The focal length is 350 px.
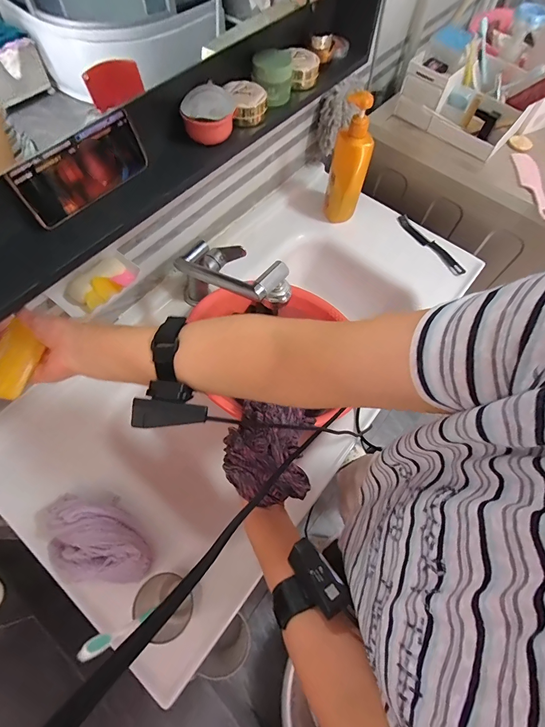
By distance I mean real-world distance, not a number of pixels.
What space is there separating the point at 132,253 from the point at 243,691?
142.2cm

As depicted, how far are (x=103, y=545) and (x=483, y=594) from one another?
48.2 centimetres

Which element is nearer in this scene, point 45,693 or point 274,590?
point 274,590

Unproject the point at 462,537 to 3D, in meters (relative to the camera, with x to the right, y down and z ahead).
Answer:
(0.121, 0.111, 0.226)

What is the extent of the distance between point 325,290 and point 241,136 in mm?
448

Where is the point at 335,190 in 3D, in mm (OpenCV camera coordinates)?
(145, -401, 820)

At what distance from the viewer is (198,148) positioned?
0.545 m

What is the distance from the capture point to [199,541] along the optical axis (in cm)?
57.0

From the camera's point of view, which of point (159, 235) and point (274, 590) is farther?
point (159, 235)

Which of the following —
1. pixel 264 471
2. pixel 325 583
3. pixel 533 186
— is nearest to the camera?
pixel 325 583

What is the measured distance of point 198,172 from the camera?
562 mm

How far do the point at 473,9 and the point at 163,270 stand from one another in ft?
4.414

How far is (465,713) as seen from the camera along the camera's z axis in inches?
7.73

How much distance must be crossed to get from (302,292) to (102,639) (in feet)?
2.285

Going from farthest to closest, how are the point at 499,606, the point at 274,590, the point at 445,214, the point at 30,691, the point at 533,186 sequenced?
the point at 445,214, the point at 533,186, the point at 30,691, the point at 274,590, the point at 499,606

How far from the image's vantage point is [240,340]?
13.10 inches

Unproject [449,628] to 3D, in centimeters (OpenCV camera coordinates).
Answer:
(11.1, 16.6, 22.1)

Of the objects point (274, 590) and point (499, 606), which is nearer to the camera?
point (499, 606)

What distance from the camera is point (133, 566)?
1.622 feet

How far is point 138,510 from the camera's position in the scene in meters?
0.577

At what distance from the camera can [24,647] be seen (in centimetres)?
64.2

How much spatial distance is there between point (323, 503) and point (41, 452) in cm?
104.0

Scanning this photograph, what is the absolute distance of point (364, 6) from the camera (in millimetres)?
589
